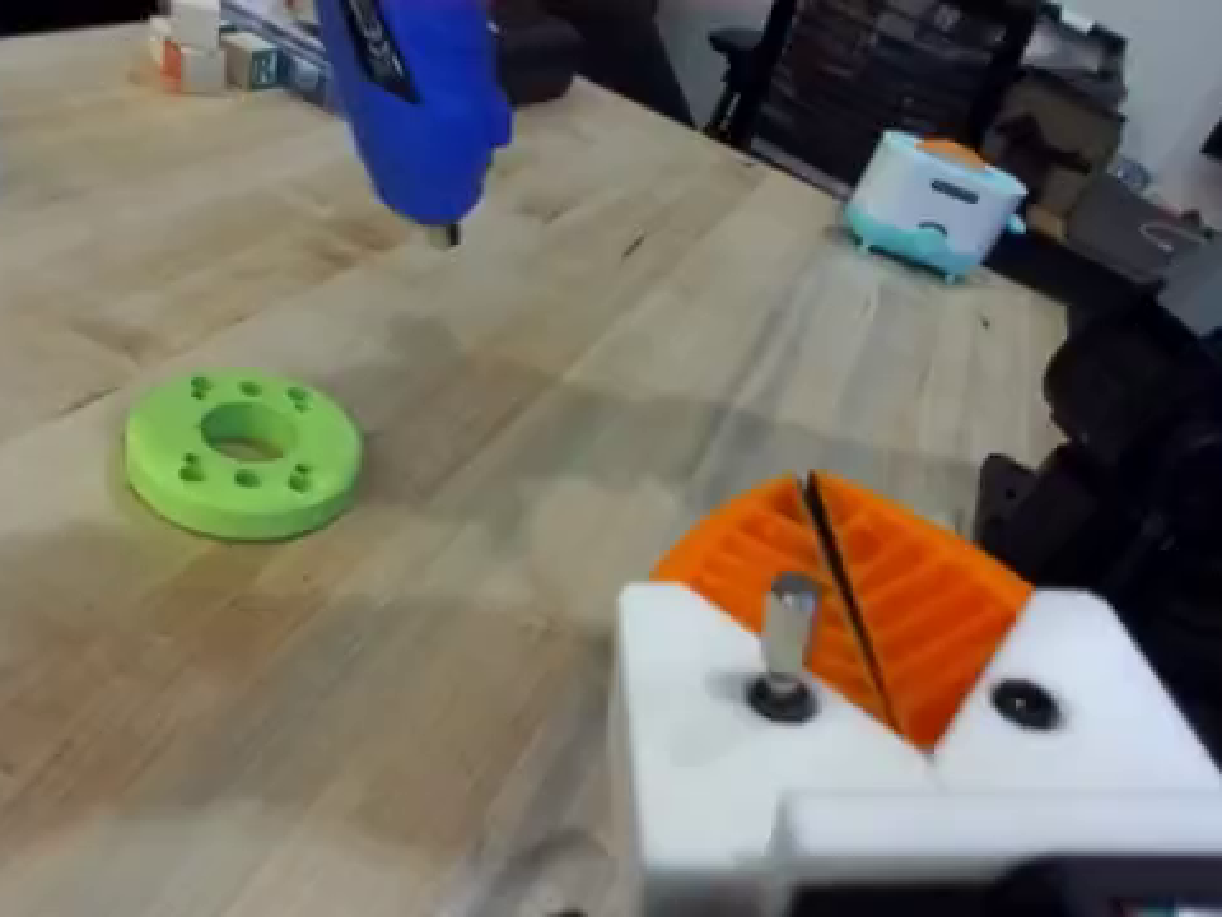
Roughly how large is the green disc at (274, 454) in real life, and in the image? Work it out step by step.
True size ~ 8.5 cm
Opposite edges: (126, 454), (360, 454)
Size in pixels = 360 - 126 = 234 px
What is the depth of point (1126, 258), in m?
1.801
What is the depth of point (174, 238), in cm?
49.5
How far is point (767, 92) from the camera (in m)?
1.847
